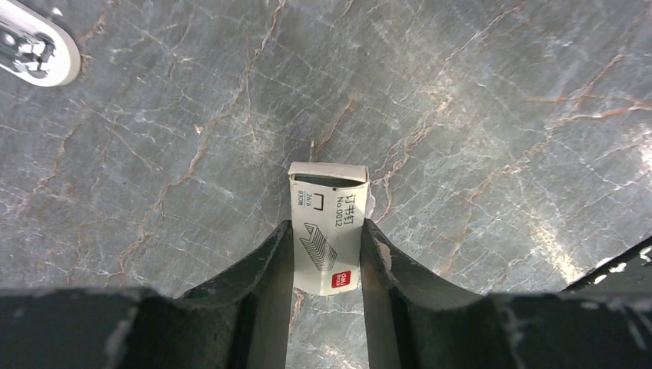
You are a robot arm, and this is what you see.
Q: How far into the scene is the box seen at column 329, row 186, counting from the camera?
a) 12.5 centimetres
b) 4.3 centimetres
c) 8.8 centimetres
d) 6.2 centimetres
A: a
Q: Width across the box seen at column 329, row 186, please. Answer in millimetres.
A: 27 millimetres
